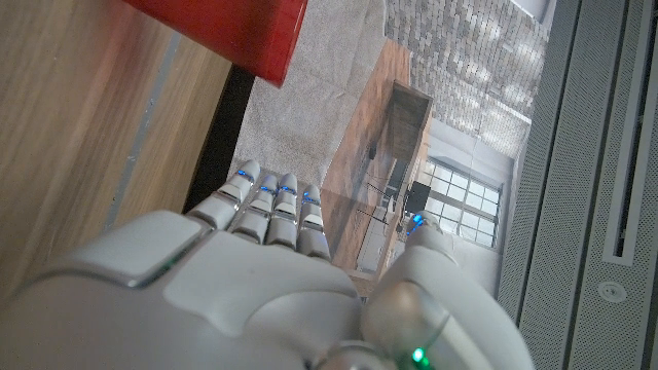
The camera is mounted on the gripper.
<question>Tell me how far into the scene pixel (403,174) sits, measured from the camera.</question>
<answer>roughly 0.589 m</answer>
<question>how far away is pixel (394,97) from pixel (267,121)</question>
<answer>roughly 0.323 m</answer>
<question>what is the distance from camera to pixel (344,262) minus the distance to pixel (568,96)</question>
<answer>roughly -0.717 m</answer>
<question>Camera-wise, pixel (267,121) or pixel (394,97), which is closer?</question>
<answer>pixel (267,121)</answer>
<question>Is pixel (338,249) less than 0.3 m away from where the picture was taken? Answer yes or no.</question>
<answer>no</answer>
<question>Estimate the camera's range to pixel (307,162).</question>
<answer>roughly 0.522 m</answer>
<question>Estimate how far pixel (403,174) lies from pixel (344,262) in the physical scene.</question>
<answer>roughly 0.256 m</answer>
